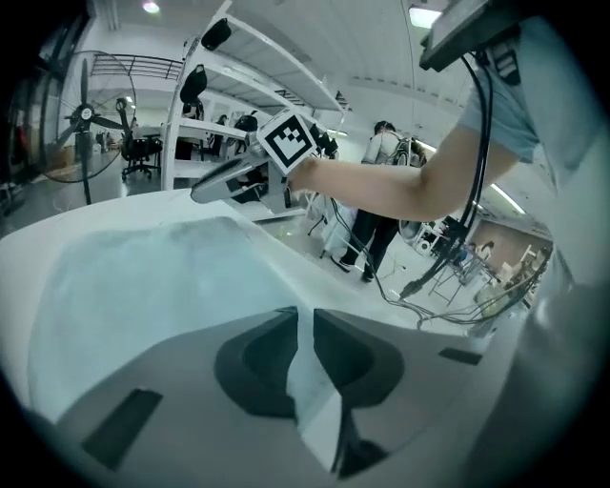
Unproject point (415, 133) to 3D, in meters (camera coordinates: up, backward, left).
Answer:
(2.781, -2.667, -2.880)

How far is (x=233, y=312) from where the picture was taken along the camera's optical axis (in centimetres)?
14.6

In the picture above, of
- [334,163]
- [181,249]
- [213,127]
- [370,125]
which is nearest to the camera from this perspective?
[181,249]

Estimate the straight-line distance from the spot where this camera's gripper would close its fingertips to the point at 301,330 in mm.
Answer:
71

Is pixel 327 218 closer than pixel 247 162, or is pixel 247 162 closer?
pixel 247 162

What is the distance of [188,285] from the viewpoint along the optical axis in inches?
5.82

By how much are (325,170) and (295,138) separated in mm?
86

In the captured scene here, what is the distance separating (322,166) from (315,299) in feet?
0.733

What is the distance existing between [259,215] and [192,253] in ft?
5.228

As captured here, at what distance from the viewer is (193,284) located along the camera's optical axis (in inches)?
6.00

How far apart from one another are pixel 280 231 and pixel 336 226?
82.2cm

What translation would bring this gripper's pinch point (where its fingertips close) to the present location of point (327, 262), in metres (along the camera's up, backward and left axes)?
(-0.211, -1.589, -0.269)

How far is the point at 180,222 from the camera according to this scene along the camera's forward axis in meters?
0.238

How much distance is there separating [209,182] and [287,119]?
0.443 feet

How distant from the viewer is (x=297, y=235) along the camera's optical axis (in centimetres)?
197.1

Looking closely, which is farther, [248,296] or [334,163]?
[334,163]

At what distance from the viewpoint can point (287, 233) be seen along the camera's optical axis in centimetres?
194.0

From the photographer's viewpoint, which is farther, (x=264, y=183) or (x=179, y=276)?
(x=264, y=183)

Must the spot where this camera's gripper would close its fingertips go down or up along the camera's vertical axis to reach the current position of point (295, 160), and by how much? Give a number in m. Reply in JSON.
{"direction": "up", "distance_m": 0.165}

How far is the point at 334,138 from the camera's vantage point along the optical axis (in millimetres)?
1797

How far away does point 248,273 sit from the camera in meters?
0.204

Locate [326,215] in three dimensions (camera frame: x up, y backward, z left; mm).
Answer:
(285, -1626, -254)

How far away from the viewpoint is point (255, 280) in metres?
0.198

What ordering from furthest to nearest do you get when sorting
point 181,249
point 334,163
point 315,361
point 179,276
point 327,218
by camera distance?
point 327,218, point 334,163, point 181,249, point 179,276, point 315,361

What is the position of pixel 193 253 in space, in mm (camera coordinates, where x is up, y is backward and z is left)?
(-20, -193, 173)

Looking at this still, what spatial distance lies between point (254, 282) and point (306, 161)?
21.8 cm

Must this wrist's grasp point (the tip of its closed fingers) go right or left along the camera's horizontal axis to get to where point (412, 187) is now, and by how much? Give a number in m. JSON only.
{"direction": "right", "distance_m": 0.163}
